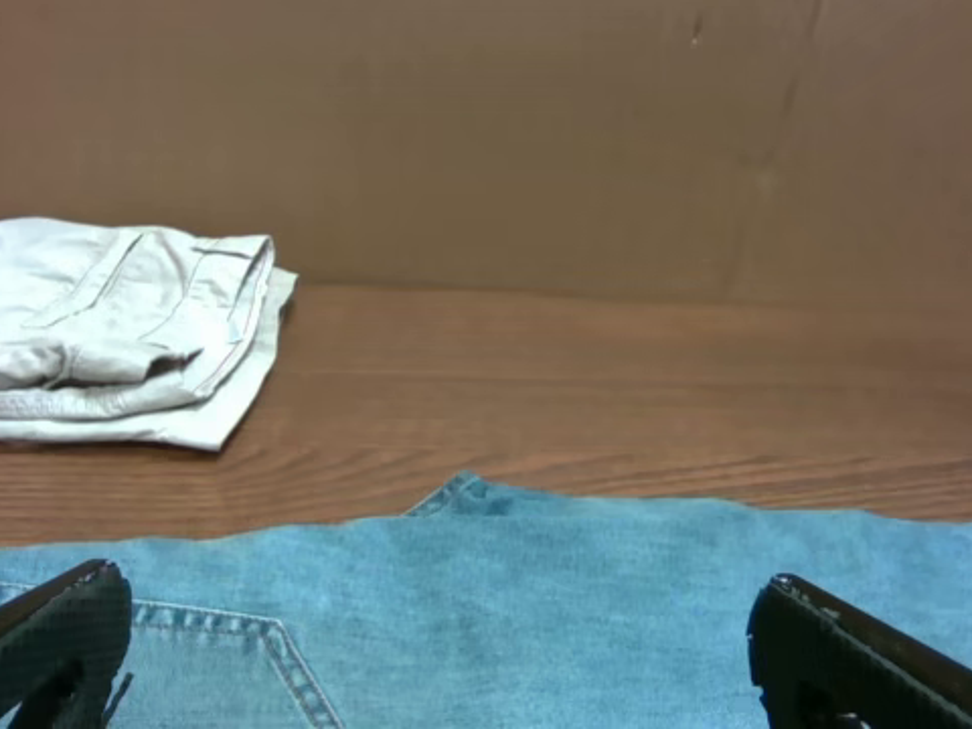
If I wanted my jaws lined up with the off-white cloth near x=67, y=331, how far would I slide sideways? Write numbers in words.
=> twenty-four centimetres to the left
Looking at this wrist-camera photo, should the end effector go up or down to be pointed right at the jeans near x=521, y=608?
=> down
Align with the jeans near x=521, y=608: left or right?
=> right
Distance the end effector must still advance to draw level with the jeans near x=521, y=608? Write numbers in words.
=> fifteen centimetres
